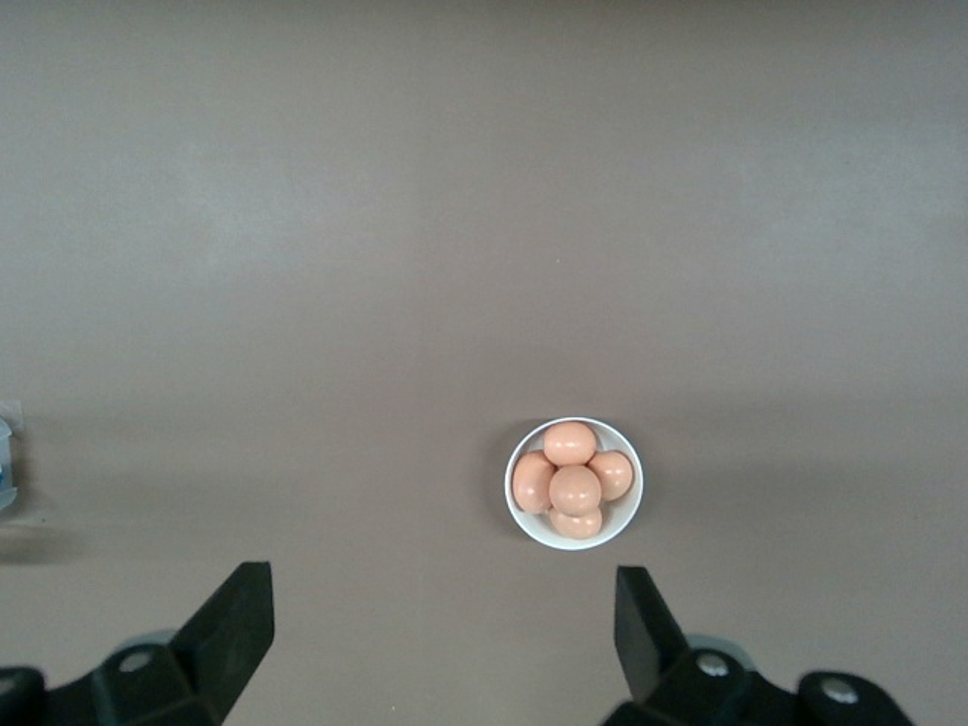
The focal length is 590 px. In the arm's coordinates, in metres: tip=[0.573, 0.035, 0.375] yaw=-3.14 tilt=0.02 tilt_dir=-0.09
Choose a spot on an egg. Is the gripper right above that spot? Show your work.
Egg: at (569, 442)
Going straight down, the gripper lands at: (479, 383)
Offset right in the picture ≈ 0.077 m
Offset up in the picture ≈ -0.045 m
Picture right, in the arm's axes = (cos(yaw), sin(yaw)) = (cos(-3.14), sin(-3.14)) = (-1.000, -0.002)
Picture up, in the arm's axes = (-sin(yaw), cos(yaw)) = (0.002, -1.000)
Move = offset right × picture right + offset up × picture up = 0.077 × (-1.000, -0.002) + (-0.045) × (0.002, -1.000) = (-0.077, 0.045) m
Target = tip + move = (0.573, 0.035) + (-0.077, 0.045) = (0.496, 0.080) m
Distance to move = √((-0.077)² + 0.045²) = 0.089 m
Lined up (within 0.02 m)? 0.089 ≥ 0.02, so no
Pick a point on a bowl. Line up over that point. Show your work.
Bowl: at (616, 513)
Going straight down, the gripper lands at: (479, 383)
Offset right in the picture ≈ 0.120 m
Offset up in the picture ≈ -0.112 m
Picture right, in the arm's axes = (cos(yaw), sin(yaw)) = (cos(-3.14), sin(-3.14)) = (-1.000, -0.002)
Picture up, in the arm's axes = (-sin(yaw), cos(yaw)) = (0.002, -1.000)
Move = offset right × picture right + offset up × picture up = 0.120 × (-1.000, -0.002) + (-0.112) × (0.002, -1.000) = (-0.120, 0.112) m
Target = tip + move = (0.573, 0.035) + (-0.120, 0.112) = (0.453, 0.147) m
Distance to move = √((-0.120)² + 0.112²) = 0.164 m
Lined up to begin with (within 0.02 m)? 0.164 ≥ 0.02, so no
